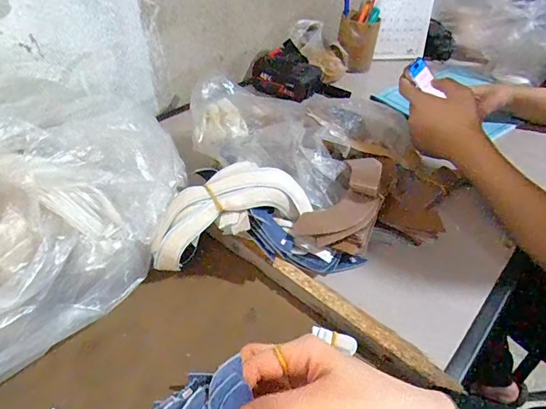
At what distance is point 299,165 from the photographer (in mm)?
486

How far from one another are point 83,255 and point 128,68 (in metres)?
0.34

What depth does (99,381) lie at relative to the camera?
1.252 ft

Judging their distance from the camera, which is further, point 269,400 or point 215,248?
point 215,248

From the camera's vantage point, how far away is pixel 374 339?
391mm

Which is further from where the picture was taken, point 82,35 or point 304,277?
point 82,35

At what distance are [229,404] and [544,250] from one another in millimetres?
421

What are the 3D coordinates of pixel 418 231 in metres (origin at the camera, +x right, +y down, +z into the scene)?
(0.168, 0.031, 0.477)

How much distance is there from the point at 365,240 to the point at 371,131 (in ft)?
0.73

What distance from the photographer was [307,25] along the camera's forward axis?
80.2 centimetres

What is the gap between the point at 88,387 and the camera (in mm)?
375

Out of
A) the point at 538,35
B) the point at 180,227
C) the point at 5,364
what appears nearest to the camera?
the point at 5,364

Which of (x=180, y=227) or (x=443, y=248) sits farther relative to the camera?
(x=443, y=248)

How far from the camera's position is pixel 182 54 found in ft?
2.29

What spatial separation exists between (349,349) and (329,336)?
2.2cm

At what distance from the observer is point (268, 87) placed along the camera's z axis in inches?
29.27

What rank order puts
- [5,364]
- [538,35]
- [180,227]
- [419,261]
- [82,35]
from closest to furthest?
[5,364] < [180,227] < [419,261] < [82,35] < [538,35]

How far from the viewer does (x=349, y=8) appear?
0.89 meters

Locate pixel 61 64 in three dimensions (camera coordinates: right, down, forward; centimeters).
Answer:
(-27.8, -18.4, 54.1)

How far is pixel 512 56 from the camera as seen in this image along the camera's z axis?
0.96m

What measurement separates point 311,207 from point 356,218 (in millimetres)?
53

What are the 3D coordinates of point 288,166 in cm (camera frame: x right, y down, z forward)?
(1.8, -4.5, 49.0)

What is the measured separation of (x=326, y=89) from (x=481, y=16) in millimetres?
543
